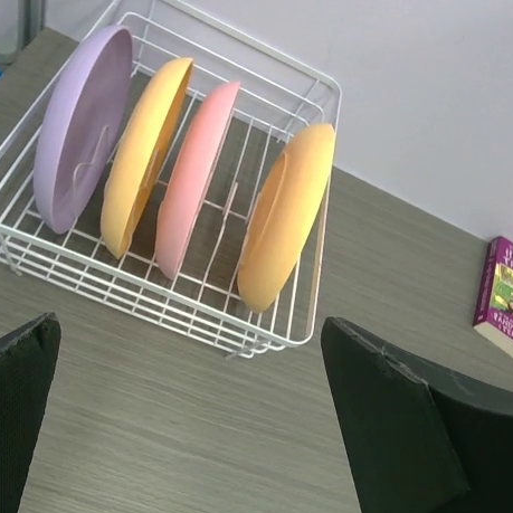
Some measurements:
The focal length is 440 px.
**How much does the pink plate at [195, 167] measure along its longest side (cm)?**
Best guess, 15.9 cm.

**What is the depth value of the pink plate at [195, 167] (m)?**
The camera is 0.334 m from the pink plate at [195, 167].

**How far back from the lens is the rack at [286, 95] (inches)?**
About 23.8 in.

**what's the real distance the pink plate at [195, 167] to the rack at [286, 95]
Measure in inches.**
About 13.3 in, straight-line.

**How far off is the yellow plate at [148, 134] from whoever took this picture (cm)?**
Depth: 32.4 cm.

